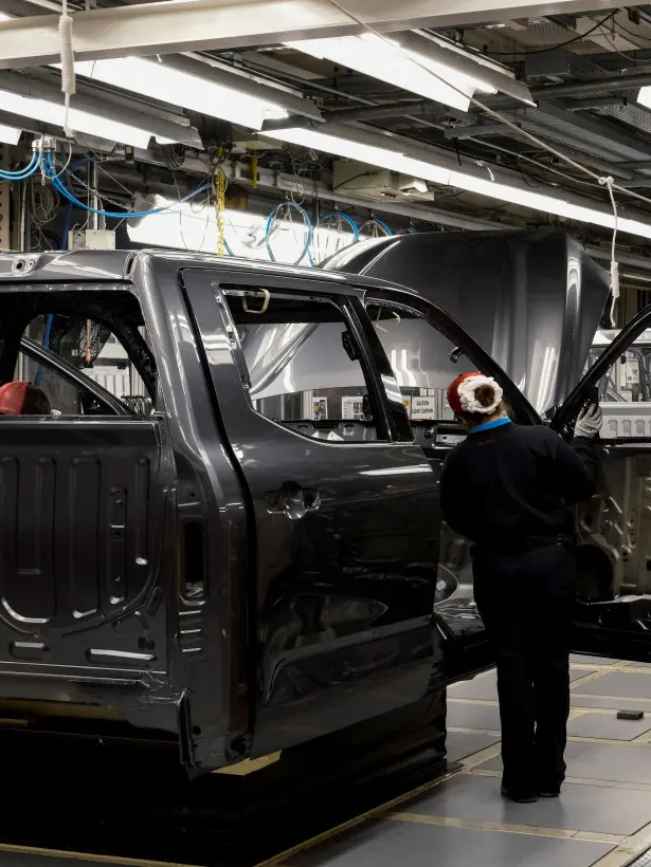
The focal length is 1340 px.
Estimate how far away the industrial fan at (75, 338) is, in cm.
719.5
